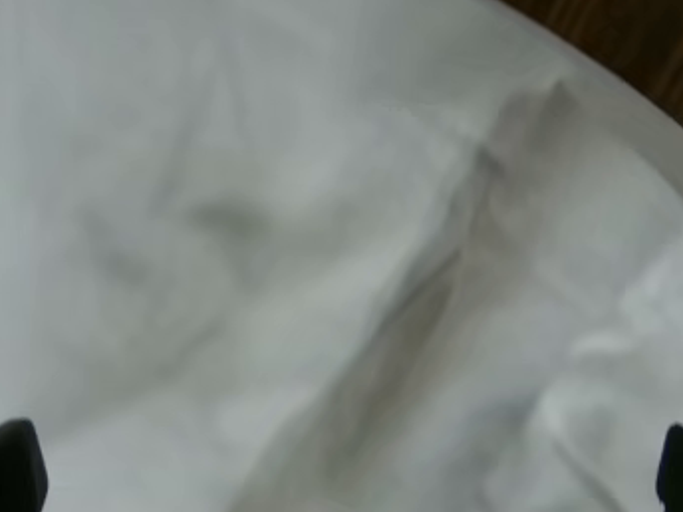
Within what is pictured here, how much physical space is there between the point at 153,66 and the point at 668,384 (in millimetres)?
149

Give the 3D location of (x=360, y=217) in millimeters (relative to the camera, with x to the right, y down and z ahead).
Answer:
(5, -10, 159)

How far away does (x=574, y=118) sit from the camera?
13.3cm

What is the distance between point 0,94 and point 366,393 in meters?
0.141

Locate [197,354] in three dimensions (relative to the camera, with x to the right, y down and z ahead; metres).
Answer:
(-0.042, 0.029, 0.192)

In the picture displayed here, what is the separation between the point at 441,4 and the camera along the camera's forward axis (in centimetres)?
13.7

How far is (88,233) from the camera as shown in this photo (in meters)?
0.197

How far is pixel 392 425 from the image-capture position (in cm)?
17.2

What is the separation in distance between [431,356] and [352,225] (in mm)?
38

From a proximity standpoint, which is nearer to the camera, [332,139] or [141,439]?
[332,139]

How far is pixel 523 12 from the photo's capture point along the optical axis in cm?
13.1

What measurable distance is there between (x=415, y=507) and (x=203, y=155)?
0.361 feet

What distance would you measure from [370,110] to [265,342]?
0.072 meters

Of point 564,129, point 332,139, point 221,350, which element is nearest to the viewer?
point 564,129

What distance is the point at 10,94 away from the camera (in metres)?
0.194

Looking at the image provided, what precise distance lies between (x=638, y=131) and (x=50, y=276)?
17.6cm

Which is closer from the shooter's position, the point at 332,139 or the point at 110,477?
the point at 332,139

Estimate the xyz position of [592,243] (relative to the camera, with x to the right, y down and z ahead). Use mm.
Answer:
(55, -3, 139)

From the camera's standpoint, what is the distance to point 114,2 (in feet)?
0.560

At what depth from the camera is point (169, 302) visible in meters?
0.191

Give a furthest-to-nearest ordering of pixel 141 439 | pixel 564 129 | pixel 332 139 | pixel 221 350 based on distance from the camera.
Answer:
pixel 141 439 → pixel 221 350 → pixel 332 139 → pixel 564 129

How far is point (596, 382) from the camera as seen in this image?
147mm

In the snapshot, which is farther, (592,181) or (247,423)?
(247,423)
